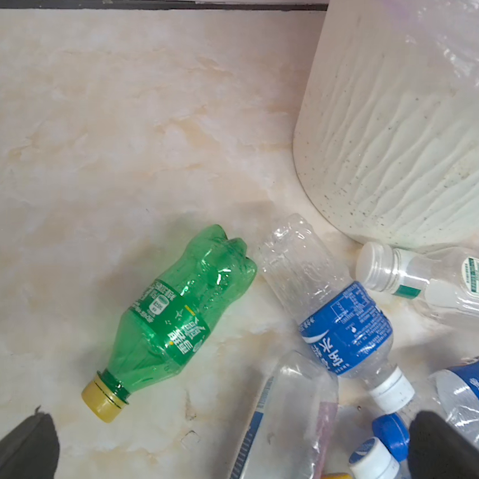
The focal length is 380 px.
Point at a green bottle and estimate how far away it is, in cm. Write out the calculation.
Position in the image: (168, 324)
Edges: (136, 301), (196, 350)
Span in the image = √((196 − 136)² + (350 − 301)²) = 77 px
Actual span ≈ 5.7 cm
Depth = focal length × actual span ÷ span in the image = 380 × 5.7 ÷ 77 = 28.1 cm
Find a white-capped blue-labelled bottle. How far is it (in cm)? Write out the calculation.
Position in the image: (347, 330)
Edges: (305, 342), (367, 295)
Span in the image = √((367 − 305)² + (342 − 295)²) = 78 px
Actual span ≈ 6.0 cm
Depth = focal length × actual span ÷ span in the image = 380 × 6.0 ÷ 78 = 29.2 cm
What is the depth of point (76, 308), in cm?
32.9
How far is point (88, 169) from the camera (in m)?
0.385
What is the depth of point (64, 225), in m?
0.358
